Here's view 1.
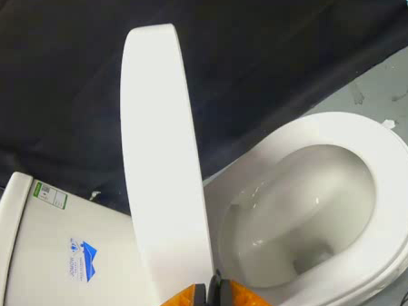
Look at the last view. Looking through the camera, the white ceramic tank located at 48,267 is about 400 mm away.
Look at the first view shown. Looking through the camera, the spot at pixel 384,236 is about 317 mm away.
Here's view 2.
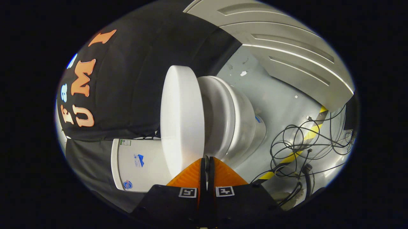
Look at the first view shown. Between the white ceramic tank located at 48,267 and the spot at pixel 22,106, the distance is 735 mm.
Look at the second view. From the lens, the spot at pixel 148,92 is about 851 mm away.
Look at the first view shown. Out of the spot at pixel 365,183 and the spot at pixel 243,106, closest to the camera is the spot at pixel 365,183.
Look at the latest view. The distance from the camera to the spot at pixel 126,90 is 691 mm.
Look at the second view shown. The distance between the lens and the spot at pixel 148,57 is 623 mm.
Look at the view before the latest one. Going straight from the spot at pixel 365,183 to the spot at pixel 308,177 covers 132 mm.
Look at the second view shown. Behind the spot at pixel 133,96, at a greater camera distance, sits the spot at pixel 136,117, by 146 mm.
